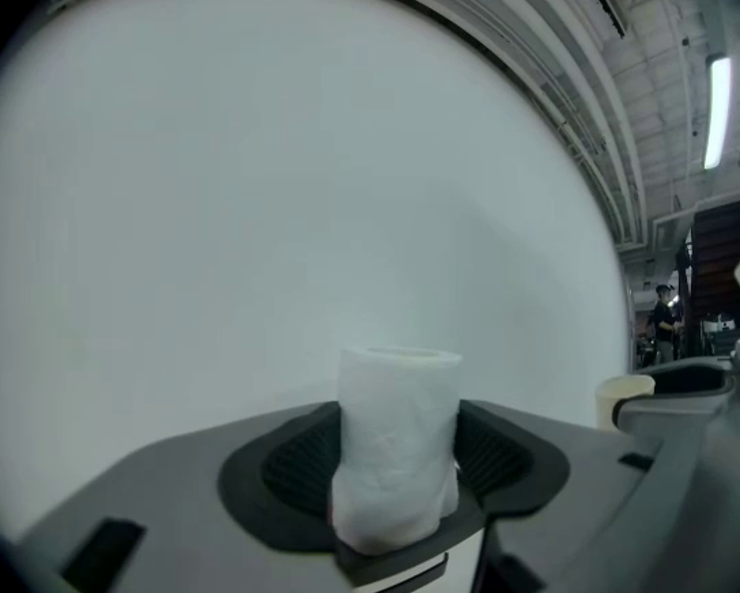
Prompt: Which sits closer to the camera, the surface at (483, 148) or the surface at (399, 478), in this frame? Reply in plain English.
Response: Going with the surface at (399, 478).

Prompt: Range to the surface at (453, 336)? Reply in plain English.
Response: The surface at (453, 336) sits about 17.3 centimetres away.

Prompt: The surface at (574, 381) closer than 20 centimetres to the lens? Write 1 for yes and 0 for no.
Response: 0

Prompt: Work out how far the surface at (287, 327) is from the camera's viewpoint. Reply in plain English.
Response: Close to 12.6 centimetres.

